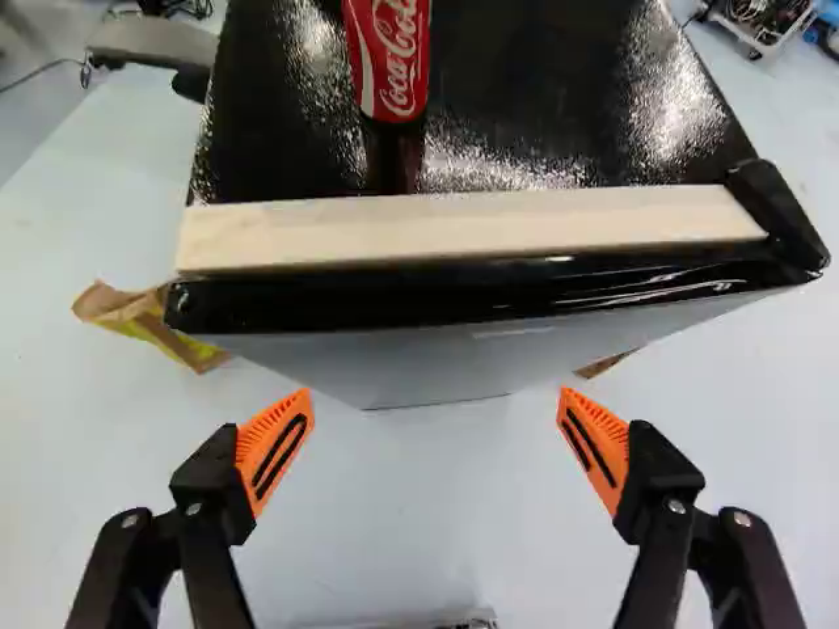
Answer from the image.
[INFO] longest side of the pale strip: 17.1 in
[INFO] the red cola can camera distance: 8.6 in
